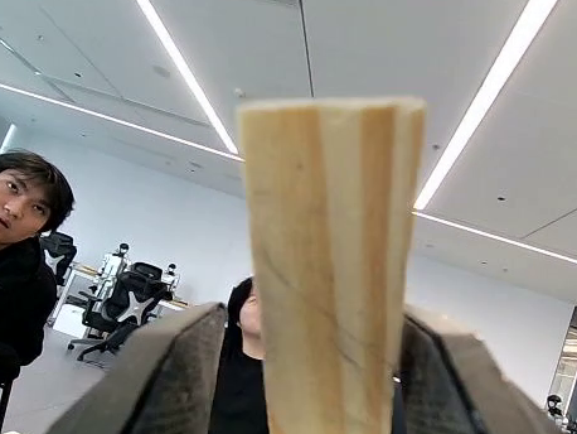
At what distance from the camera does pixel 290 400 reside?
0.274 ft

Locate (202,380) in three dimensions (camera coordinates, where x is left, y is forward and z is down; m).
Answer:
(0.019, 0.080, 0.036)

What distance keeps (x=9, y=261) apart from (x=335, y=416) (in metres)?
1.12

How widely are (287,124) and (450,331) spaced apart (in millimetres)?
50

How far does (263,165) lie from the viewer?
0.241 feet

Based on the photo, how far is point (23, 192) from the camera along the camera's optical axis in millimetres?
946

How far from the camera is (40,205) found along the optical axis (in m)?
0.96

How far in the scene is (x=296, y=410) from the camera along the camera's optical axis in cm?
8.4

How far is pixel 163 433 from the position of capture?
0.06 meters

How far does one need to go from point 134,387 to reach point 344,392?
0.146 feet

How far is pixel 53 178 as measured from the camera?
98.3 centimetres

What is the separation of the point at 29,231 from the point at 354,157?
1.09 m

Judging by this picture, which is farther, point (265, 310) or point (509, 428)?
point (265, 310)

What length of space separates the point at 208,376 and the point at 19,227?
1.06 meters

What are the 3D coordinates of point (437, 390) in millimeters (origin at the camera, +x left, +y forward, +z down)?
(-27, 64, 31)

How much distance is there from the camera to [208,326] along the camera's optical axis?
8.4cm

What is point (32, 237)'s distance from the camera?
0.98 m

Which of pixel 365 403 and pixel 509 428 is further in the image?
pixel 365 403

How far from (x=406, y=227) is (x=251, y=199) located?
0.03 metres

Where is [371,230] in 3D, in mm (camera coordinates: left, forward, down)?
(-16, 74, 3)
